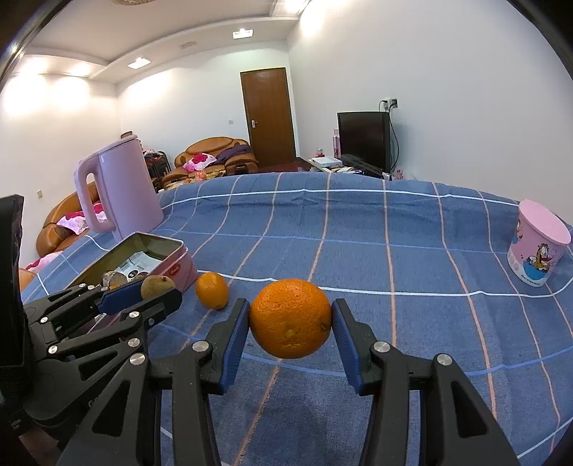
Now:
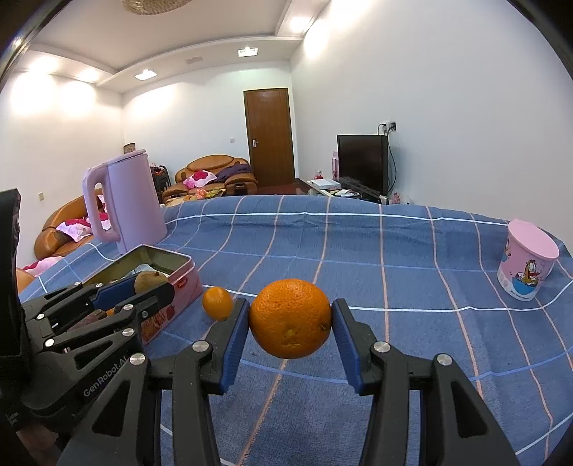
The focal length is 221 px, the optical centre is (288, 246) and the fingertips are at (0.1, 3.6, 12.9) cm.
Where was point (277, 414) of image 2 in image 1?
[274, 412]
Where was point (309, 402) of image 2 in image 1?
[308, 398]
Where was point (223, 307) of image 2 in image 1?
[217, 294]
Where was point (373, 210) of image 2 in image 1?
[376, 186]
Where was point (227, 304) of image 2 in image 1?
[222, 291]
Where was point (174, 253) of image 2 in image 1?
[169, 239]
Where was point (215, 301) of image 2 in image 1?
[208, 288]
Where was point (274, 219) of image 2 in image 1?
[272, 198]
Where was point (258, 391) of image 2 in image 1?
[254, 386]
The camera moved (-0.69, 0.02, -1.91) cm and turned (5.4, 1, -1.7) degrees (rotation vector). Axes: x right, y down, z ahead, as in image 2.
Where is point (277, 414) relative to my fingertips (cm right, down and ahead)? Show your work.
Same point in image 1: (274, 412)
Lens distortion: large, but it has little effect on this depth
Corrected for the turn = (274, 412) rotated by (-5.4, -1, 1.7) degrees = (263, 447)
Shift in y = 447 − 414 = 33 px
Pixels from centre = 447 − 246 = 201 px
Depth = (focal length × move down − pixels from centre × move ahead) ÷ shift = (221 × 0.02 − 201 × (-1.91)) ÷ 33 = (4.42 − (-383.91)) ÷ 33 = 388.33 ÷ 33 = 11.8 cm
Right of the camera ≈ -0.8 cm
Down from the camera ≈ 11.5 cm
Offset = (right, down, depth) − fingertips = (-0.8, 11.5, 11.8) − (0.1, 3.6, 12.9) = (-0.9, 7.9, -1.1) cm
Between the fingers? no
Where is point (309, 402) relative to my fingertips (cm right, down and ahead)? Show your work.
Same point in image 1: (308, 398)
Lens distortion: too large to triangulate
Depth ≈ 13.5 cm
Right of the camera ≈ 1.5 cm
Down from the camera ≈ 11.7 cm
Offset = (right, down, depth) − fingertips = (1.5, 11.7, 13.5) − (0.1, 3.6, 12.9) = (1.4, 8.1, 0.6) cm
Between the fingers? no
